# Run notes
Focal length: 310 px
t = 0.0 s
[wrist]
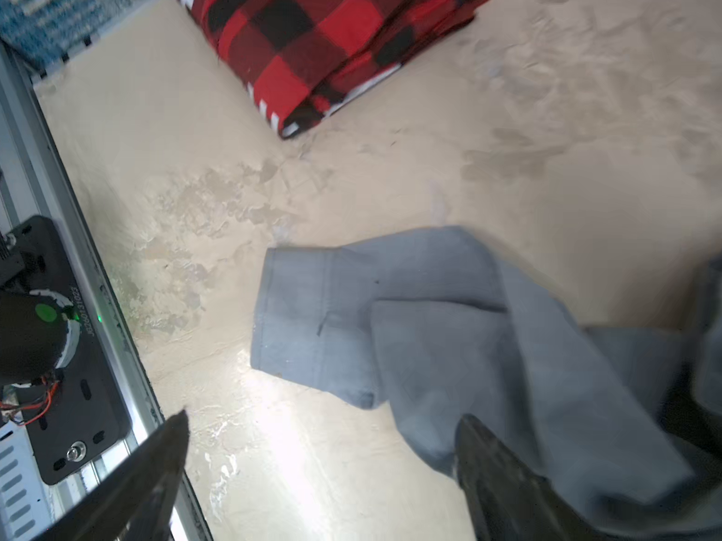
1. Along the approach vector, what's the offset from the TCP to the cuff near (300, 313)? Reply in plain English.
The remaining forward travel before the fingers are even with the cuff near (300, 313) is 11.0 centimeters.
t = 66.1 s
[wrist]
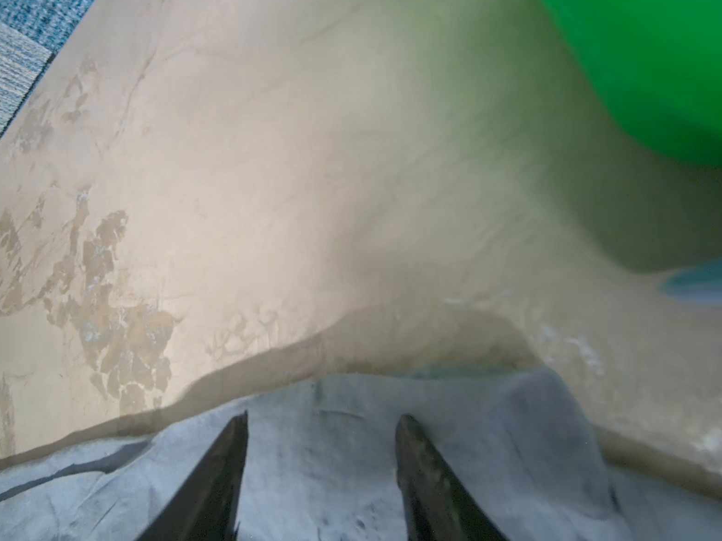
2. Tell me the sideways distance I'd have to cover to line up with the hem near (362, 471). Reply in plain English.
With respect to the gripper tips, the lateral displacement of the hem near (362, 471) is 1.8 centimeters to the right.
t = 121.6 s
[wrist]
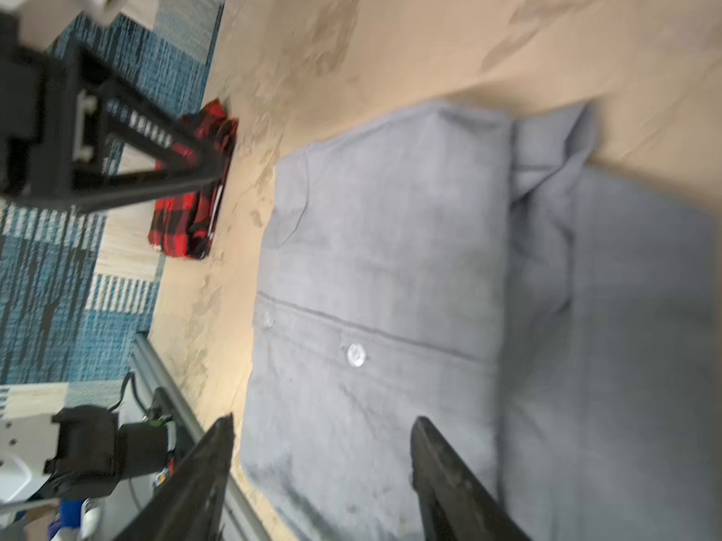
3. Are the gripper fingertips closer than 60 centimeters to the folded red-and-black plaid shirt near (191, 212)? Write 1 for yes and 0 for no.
1
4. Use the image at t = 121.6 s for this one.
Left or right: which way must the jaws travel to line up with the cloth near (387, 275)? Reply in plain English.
The cloth near (387, 275) is positioned to the gripper's right.
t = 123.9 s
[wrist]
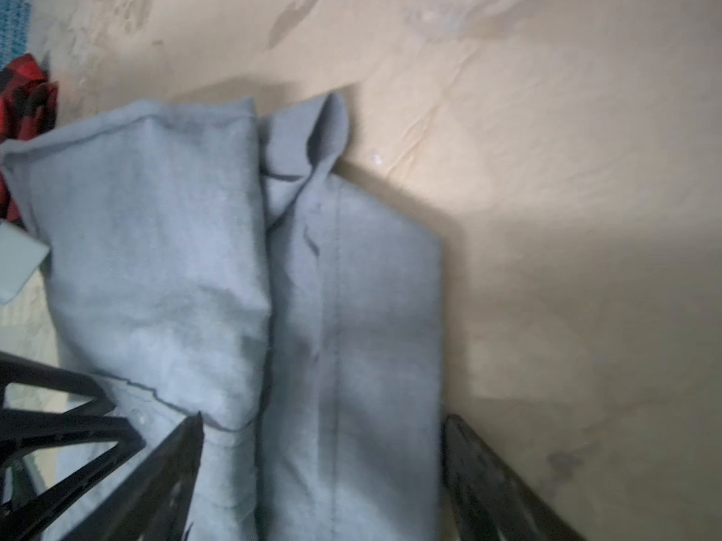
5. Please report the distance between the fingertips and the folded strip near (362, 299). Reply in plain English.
The separation between the fingertips and the folded strip near (362, 299) measures 4.2 centimeters.
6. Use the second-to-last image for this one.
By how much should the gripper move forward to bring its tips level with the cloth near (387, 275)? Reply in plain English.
The forward distance from the fingertips along the approach axis to the cloth near (387, 275) is 8.7 centimeters.
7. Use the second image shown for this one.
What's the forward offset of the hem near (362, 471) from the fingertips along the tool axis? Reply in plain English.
Ignoring sideways offset, the hem near (362, 471) is ahead of the fingertips along the gripper's axis by 1.6 centimeters.
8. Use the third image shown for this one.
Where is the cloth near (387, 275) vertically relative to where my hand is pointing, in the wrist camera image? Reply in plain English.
The gripper-frame vertical offset from the gripper line to the cloth near (387, 275) comes out to 0.4 centimeters up.
